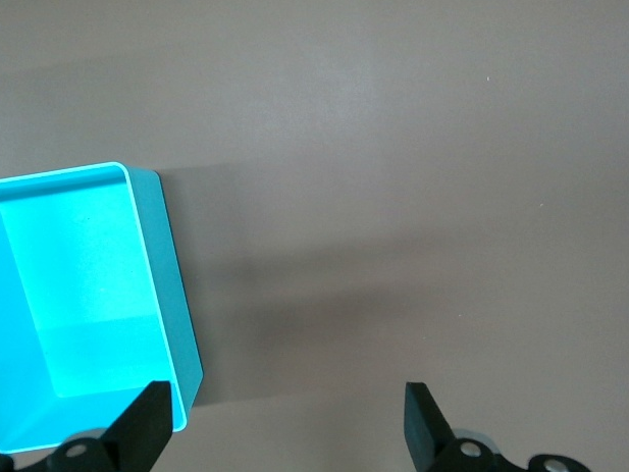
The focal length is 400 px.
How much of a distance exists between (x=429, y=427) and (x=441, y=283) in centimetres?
43.7

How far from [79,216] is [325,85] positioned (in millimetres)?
365

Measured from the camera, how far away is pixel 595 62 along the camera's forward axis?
18.81 inches

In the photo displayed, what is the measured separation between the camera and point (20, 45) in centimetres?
48.5

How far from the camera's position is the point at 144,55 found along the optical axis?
19.08 inches

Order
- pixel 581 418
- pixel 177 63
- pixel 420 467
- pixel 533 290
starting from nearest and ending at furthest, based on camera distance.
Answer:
pixel 420 467, pixel 177 63, pixel 533 290, pixel 581 418

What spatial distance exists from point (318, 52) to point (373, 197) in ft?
0.62

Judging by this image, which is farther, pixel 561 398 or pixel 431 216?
pixel 561 398

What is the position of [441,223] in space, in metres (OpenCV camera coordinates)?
(0.167, -0.016, 0.516)

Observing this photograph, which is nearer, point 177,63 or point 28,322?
point 177,63

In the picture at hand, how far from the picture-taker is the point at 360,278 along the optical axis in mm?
532

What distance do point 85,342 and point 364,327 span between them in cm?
39.5

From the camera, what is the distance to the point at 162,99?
19.43 inches

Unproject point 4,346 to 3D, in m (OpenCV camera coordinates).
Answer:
(-0.391, 0.139, 0.493)

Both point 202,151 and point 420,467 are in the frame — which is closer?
point 420,467

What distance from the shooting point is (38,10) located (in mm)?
478

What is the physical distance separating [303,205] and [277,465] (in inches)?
15.51

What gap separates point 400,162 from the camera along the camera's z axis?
50.3cm

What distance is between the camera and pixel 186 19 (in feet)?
1.56

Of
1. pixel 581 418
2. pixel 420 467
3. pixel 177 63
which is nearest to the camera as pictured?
pixel 420 467

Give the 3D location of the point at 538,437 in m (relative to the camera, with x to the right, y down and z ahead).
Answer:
(0.330, 0.297, 0.571)

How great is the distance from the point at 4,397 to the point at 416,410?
56.4 centimetres

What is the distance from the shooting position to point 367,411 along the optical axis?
22.35 inches
